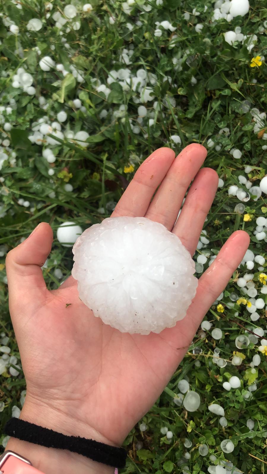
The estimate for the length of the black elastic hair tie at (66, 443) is six centimetres.
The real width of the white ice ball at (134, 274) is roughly seven centimetres.
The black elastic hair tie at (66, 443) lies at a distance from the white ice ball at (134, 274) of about nine centimetres.
